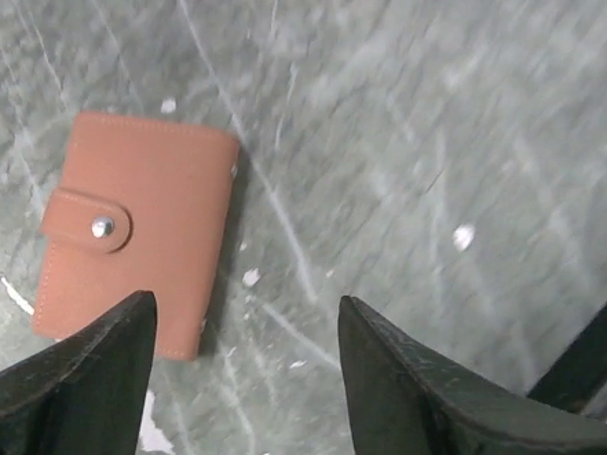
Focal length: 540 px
For this image, determine the depth of point (106, 342). Roughly is fine. Say it as you would aloud. Answer: ten centimetres
For this image, determine the depth of point (32, 440). Roughly is fine. Say it as you would aloud. Answer: seven centimetres
For this image, determine the depth of point (108, 69). Roughly is fine. Say it as you would aloud. Answer: twenty-seven centimetres
For this image, determine the depth of point (289, 72). Roughly is fine. Say it as you would aloud. Answer: twenty-eight centimetres
For this image, determine the depth of point (566, 116). Roughly is fine. Say it as you would aloud. Answer: twenty-nine centimetres
For this image, determine the depth of point (464, 179). Roughly is fine. Say it as you would aloud. Answer: twenty-eight centimetres
What distance separates point (566, 116) from point (106, 342)? Roughly is fine. Say it as you would aloud. Answer: twenty-seven centimetres
